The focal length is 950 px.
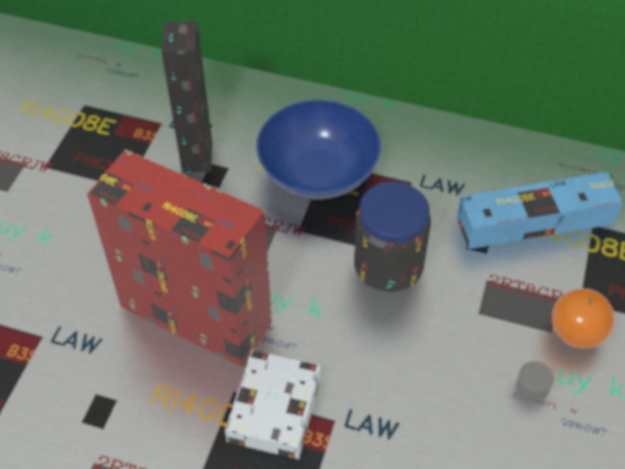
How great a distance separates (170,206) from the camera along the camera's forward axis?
868mm

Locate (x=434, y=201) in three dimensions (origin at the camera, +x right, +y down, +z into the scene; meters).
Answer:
(0.145, -0.039, 1.124)

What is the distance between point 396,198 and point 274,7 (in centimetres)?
55.0

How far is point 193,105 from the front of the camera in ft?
3.465

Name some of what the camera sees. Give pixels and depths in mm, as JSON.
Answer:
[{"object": "cylinder", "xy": [534, 381], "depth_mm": 958}, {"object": "box", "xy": [274, 404], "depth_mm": 937}]

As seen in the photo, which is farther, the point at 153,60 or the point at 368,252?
the point at 153,60

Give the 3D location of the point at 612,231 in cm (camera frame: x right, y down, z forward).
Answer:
(34.7, -0.4, 109.8)

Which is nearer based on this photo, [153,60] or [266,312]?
[266,312]

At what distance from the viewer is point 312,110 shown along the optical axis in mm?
1163

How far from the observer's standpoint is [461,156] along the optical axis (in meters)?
1.166

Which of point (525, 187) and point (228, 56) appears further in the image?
point (228, 56)

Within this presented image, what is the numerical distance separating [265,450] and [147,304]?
0.644 ft

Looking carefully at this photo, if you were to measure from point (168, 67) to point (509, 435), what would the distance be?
518 mm

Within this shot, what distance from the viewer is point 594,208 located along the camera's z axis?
106.8cm

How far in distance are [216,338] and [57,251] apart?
0.777ft

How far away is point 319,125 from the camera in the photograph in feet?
3.838

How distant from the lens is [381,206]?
0.985 metres

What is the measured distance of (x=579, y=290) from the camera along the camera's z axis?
0.987 metres
